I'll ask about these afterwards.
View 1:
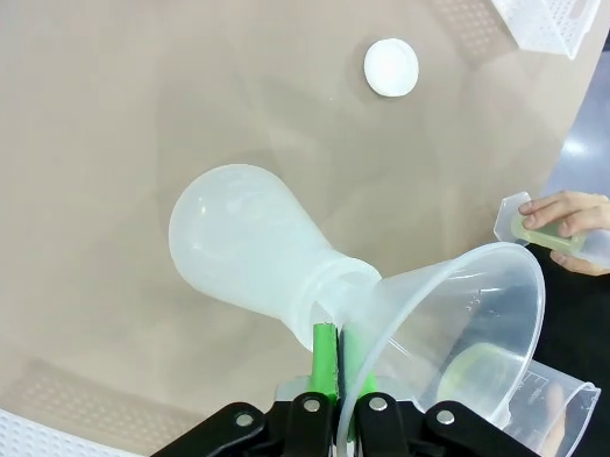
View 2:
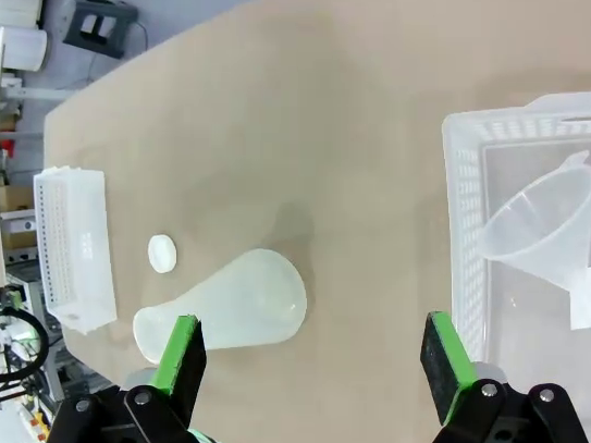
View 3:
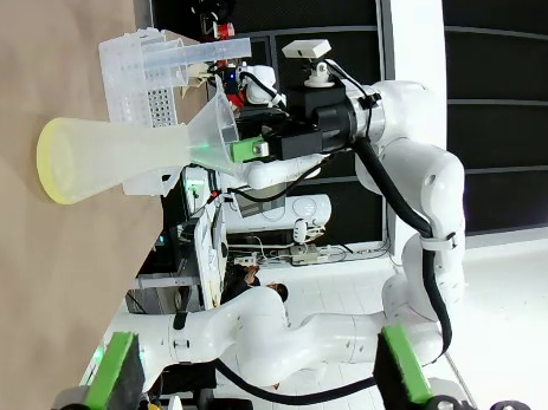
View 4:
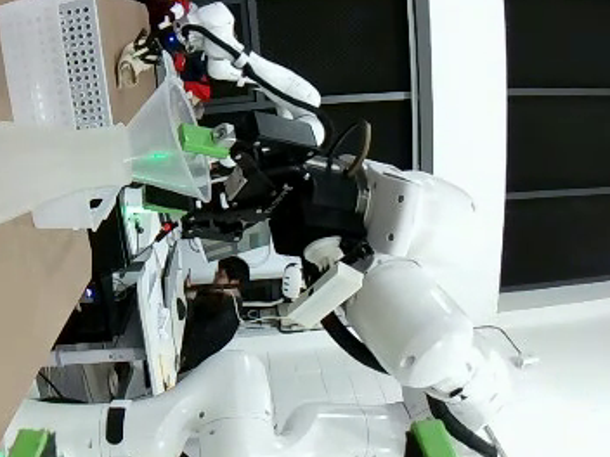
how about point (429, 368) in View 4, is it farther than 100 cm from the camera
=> no
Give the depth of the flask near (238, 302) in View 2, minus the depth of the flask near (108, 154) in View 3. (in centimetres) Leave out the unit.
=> -8.2
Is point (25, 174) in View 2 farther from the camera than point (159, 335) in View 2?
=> yes
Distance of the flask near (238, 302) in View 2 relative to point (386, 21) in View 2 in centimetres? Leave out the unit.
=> 29.6
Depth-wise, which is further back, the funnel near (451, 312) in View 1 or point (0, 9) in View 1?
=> point (0, 9) in View 1
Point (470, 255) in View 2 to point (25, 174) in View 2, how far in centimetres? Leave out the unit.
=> 414.9
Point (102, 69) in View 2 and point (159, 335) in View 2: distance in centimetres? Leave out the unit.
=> 248.1
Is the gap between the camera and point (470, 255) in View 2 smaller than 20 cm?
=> no
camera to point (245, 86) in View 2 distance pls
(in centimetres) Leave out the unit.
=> 43.3
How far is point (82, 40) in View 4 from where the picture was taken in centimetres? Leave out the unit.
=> 69.5
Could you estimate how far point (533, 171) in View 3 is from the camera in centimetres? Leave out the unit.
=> 478.1
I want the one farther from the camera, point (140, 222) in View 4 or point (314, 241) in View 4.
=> point (140, 222) in View 4
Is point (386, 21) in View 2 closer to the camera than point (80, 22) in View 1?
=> no
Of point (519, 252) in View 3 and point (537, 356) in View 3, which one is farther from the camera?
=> point (519, 252) in View 3
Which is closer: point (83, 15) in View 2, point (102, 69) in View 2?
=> point (83, 15) in View 2
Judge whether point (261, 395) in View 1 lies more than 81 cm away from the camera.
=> no
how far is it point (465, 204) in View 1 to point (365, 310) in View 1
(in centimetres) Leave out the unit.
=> 35.3
